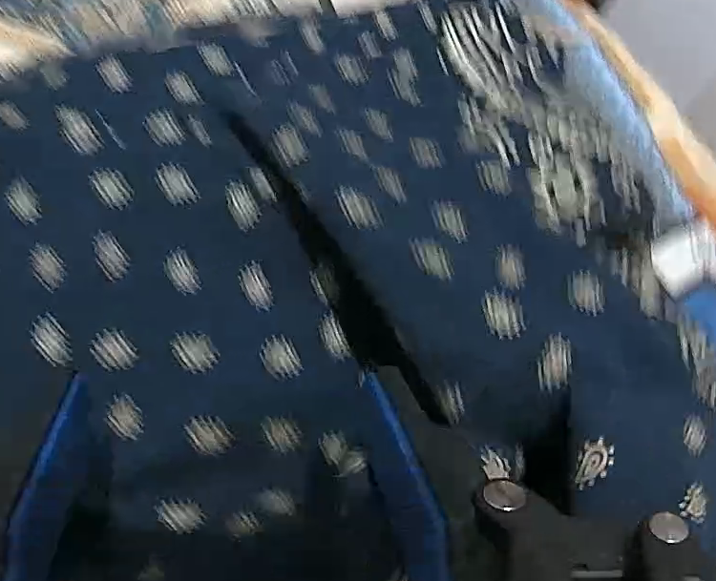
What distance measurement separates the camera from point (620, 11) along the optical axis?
122.5cm

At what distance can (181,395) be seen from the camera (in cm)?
18.1

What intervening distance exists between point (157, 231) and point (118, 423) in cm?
7.0

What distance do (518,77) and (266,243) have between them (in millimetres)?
177

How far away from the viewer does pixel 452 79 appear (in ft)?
0.904

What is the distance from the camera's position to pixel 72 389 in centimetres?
11.0

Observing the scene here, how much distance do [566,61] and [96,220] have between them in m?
0.290

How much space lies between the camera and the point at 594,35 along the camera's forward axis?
1.204 ft

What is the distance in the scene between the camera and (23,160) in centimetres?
19.5

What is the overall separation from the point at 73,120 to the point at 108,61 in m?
0.037

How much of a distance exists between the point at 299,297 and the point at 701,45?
4.295 feet

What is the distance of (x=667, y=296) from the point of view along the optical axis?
272 millimetres

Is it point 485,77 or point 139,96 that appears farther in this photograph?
point 485,77

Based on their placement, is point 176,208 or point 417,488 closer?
point 417,488

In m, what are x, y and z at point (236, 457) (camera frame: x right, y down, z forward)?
(-0.037, 0.054, 0.179)

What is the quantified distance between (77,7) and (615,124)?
319mm

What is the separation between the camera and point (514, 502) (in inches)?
3.46

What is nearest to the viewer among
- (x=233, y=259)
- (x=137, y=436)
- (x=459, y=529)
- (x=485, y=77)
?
(x=459, y=529)

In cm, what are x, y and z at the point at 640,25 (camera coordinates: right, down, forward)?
(71.5, -60.0, 120.0)

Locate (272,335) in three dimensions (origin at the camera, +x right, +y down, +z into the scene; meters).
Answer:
(-0.029, 0.015, 0.198)

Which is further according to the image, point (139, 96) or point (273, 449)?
point (139, 96)

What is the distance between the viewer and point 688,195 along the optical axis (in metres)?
0.329

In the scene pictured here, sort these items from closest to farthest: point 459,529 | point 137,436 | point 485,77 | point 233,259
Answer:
1. point 459,529
2. point 137,436
3. point 233,259
4. point 485,77
